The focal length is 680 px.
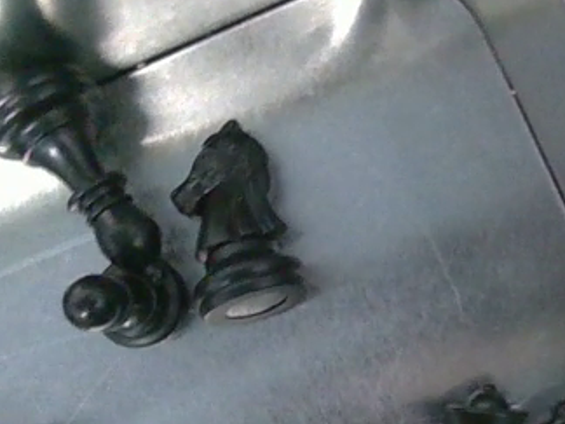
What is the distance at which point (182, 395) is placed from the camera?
0.384 feet

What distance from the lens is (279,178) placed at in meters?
0.118

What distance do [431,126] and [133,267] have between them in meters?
0.054

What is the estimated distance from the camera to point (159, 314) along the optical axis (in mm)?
111

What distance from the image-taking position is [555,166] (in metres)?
0.108

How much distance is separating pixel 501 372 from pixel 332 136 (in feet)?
0.160

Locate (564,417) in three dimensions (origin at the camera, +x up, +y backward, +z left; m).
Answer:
(-0.032, -0.100, -0.044)

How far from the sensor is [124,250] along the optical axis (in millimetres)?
110

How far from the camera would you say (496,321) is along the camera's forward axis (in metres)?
0.108

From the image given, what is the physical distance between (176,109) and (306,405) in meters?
0.056

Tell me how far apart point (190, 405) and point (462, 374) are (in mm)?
46

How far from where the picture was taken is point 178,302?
0.114 meters

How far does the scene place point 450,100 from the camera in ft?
0.376

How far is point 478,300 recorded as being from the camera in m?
0.109

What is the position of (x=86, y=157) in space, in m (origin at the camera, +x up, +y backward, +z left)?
(0.008, -0.112, 0.031)

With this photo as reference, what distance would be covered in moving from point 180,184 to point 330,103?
29 mm

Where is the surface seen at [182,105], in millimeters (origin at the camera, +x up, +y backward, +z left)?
(18, -123, 17)
